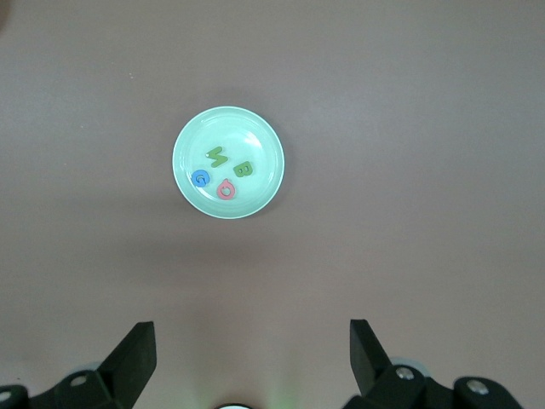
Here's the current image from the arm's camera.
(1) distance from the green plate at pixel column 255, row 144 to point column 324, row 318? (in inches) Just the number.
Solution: 14.4
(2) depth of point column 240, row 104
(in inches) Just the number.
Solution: 23.3
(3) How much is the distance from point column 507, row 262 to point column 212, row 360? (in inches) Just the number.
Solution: 24.3
